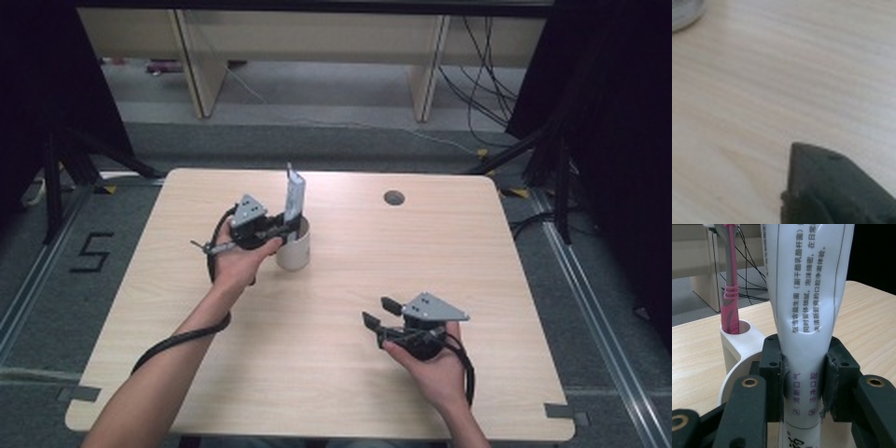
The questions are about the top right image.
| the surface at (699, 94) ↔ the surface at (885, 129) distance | 3.3 inches |
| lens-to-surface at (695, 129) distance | 8.5 inches |
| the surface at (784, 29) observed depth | 11.5 inches |
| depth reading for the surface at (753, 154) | 8.1 inches |
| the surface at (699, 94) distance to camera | 9.3 inches |
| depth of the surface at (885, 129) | 8.9 inches |
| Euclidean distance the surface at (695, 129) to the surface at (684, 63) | 2.2 inches |
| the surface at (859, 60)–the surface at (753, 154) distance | 3.6 inches |
